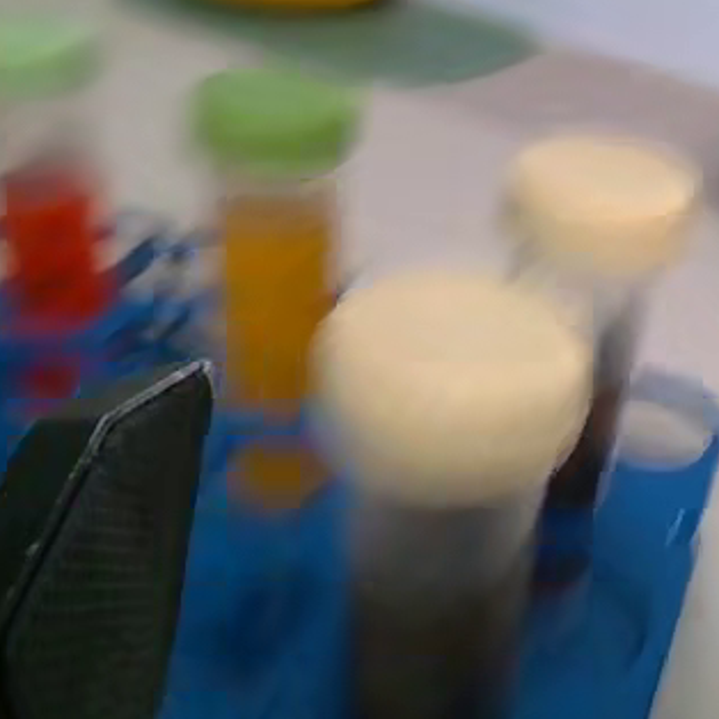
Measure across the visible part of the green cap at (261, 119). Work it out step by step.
True size ~ 3.1 cm
Edge pixels: (192, 108), (353, 135)
Apparent size = sqrt((353 - 192)**2 + (135 - 108)**2) = 163 px
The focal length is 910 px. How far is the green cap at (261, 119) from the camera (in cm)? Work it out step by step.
Distance from the camera = focal length * true size / apparent size = 910 * 3.1 / 163 = 17.3 cm
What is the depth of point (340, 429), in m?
0.11
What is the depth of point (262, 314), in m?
0.19
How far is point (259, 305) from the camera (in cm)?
19.1
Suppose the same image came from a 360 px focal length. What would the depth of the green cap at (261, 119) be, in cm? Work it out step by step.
Distance from the camera = focal length * true size / apparent size = 360 * 3.1 / 163 = 6.8 cm
